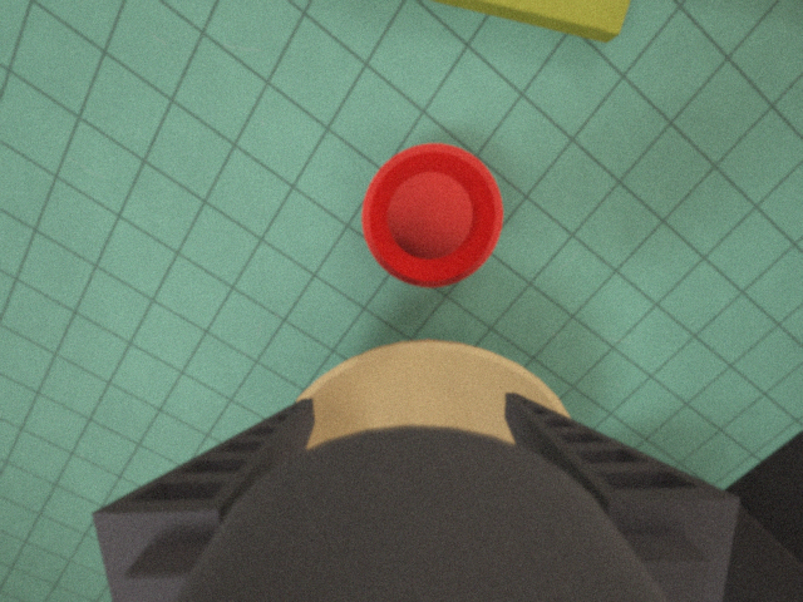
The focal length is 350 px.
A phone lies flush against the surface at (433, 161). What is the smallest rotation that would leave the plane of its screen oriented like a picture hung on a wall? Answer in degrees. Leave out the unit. 29
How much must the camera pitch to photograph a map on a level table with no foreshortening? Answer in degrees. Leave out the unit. 18
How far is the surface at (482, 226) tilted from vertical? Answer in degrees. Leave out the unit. 29
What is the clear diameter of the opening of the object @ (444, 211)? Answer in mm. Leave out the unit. 54
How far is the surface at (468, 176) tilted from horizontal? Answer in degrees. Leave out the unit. 61
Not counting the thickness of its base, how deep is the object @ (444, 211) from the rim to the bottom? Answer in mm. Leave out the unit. 13
